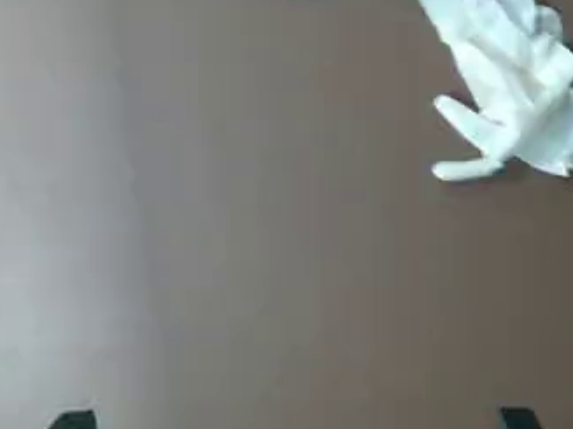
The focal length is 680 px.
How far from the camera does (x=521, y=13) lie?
1.793ft

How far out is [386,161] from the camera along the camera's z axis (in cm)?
58.8

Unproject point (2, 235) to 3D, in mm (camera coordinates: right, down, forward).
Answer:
(-256, 18, 636)

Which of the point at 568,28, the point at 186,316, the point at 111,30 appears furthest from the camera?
the point at 186,316

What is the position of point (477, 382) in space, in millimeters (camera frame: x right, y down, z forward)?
(175, 153, 614)

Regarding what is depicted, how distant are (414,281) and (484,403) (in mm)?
133

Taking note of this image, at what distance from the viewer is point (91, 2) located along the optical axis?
590 millimetres

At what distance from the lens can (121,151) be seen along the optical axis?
24.04 inches

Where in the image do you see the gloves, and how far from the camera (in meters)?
(524, 83), 0.548 meters

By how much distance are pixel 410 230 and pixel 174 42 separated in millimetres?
263

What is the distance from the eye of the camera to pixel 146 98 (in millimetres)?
600

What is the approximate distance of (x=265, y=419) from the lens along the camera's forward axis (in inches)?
25.27

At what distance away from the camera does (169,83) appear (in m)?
0.59

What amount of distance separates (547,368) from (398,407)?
0.14 m

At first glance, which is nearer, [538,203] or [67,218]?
[538,203]

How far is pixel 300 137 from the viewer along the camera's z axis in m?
0.59

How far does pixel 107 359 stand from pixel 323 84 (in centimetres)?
32.1
